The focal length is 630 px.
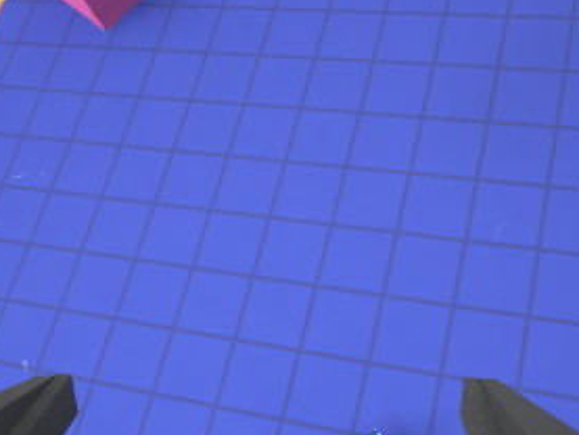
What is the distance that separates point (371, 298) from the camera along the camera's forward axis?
22.1 cm

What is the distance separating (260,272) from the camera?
23.8cm

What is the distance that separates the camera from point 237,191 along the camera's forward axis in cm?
25.8

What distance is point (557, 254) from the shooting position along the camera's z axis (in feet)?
0.693

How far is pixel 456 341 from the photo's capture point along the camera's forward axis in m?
0.205

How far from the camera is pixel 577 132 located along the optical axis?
0.231 metres

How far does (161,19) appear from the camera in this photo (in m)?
0.315

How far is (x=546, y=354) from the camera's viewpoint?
19.6cm

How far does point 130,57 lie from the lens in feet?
1.012
